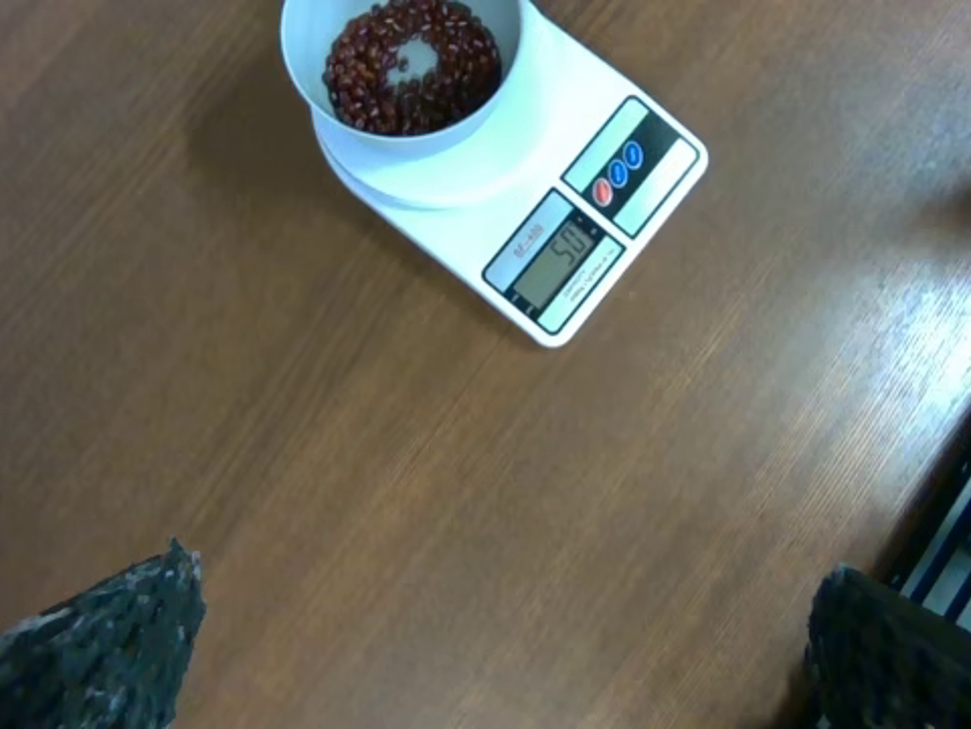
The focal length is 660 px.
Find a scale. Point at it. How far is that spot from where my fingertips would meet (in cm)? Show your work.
Where the fingertips would meet: at (510, 598), depth ≈ 9.5 cm
Scale: at (531, 201), depth ≈ 37.7 cm
Ahead = object depth − fingertip depth = 37.7 − 9.5 = 28.2 cm
Right of the fingertips ≈ 0.9 cm
Down from the fingertips ≈ -12.7 cm
Distance = √(ahead² + right² + down²) = √(28.2² + 0.9² + (-12.7)²) = 30.9 cm
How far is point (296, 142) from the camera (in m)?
0.41
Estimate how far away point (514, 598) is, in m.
0.37
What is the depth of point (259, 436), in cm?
38.4
